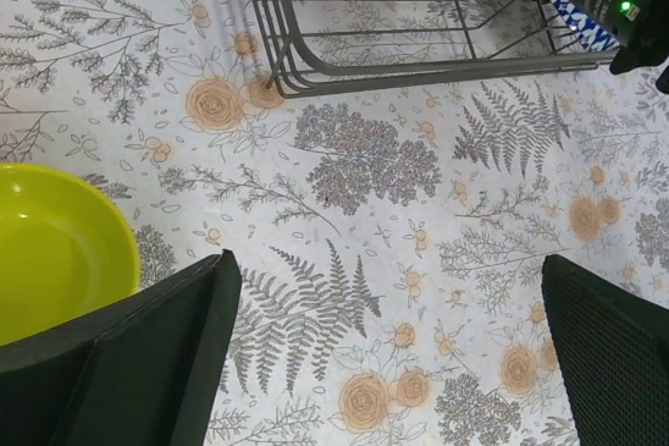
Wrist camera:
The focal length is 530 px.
If the bowl at pixel (x=5, y=243) were nudged toward the picture's centre line, which way would it travel, right or left?
Answer: right
If the robot kept only the right half of the image, would the part of the bowl at pixel (x=5, y=243) still be visible?
Answer: no
